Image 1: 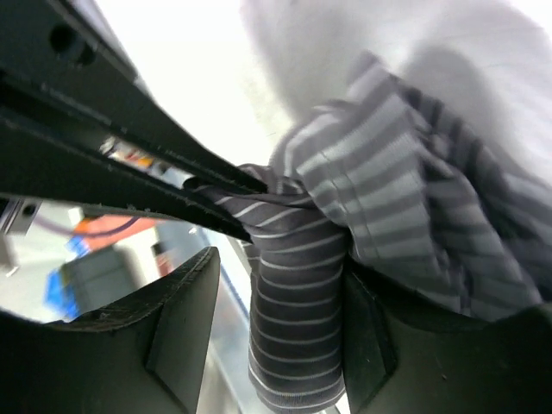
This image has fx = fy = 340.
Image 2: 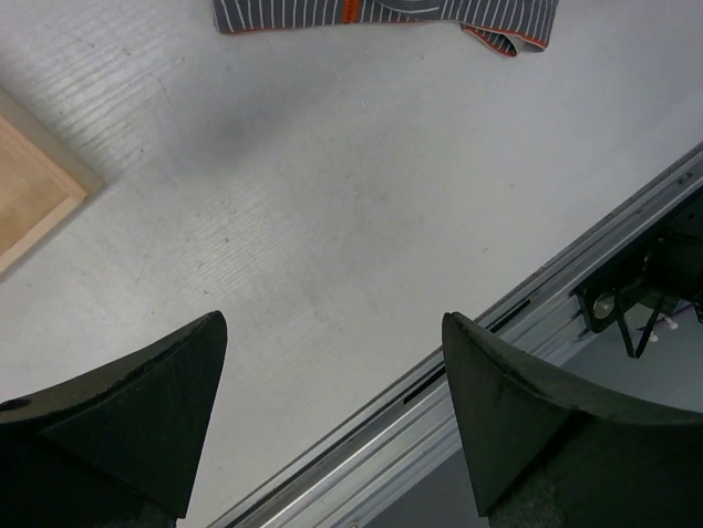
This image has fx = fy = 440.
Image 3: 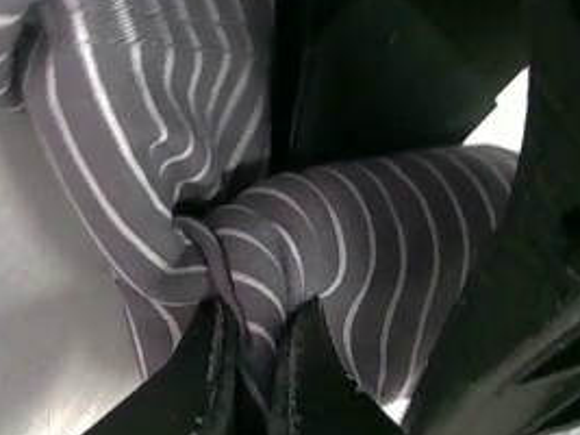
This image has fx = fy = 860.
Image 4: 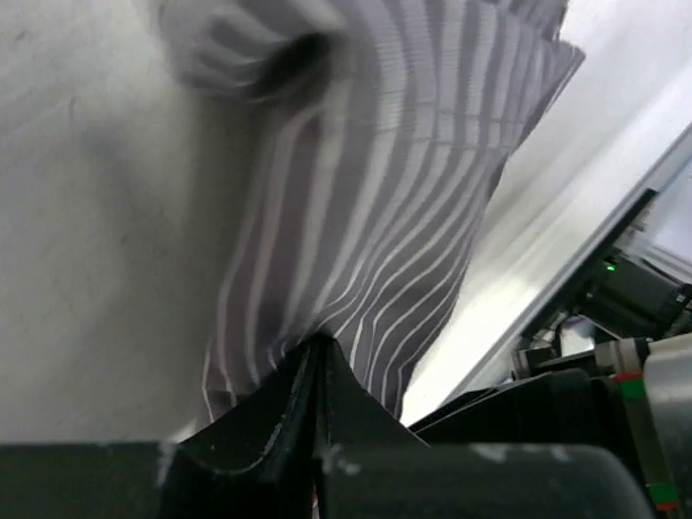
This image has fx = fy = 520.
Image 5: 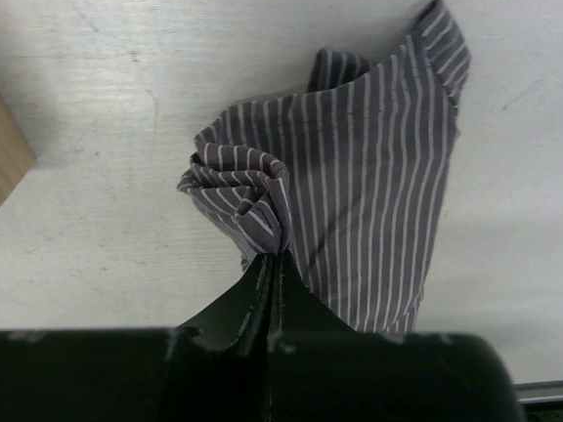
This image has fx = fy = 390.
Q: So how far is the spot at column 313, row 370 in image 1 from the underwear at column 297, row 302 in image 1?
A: Around 2.6 cm.
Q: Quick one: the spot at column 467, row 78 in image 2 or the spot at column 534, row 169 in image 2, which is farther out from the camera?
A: My answer is the spot at column 534, row 169 in image 2.
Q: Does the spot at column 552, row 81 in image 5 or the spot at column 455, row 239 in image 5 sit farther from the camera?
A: The spot at column 455, row 239 in image 5, by depth.
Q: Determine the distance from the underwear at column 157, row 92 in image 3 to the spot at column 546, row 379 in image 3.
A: roughly 7.5 cm
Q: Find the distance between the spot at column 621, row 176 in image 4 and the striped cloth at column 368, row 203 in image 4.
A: They're about 30.9 cm apart.
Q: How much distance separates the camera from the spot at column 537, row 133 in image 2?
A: 35.6 cm, roughly.
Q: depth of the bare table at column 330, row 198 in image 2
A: Roughly 31.0 cm from the viewpoint.
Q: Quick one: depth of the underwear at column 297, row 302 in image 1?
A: I'd estimate 11.6 cm.
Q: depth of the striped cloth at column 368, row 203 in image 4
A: Approximately 11.0 cm.
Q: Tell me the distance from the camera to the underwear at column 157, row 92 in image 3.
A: The underwear at column 157, row 92 in image 3 sits about 13.5 cm away.
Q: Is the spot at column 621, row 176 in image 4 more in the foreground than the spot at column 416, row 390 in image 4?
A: no
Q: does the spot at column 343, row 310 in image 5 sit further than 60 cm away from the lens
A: no
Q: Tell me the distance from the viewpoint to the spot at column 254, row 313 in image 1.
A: The camera is 12.7 cm from the spot at column 254, row 313 in image 1.
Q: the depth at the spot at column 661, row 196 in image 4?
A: Depth: 55.1 cm.
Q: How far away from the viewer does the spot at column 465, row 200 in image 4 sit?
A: 13.7 cm from the camera.
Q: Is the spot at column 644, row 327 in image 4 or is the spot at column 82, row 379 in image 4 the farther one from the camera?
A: The spot at column 644, row 327 in image 4.
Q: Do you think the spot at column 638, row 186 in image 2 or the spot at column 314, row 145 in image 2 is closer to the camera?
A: The spot at column 314, row 145 in image 2 is closer to the camera.
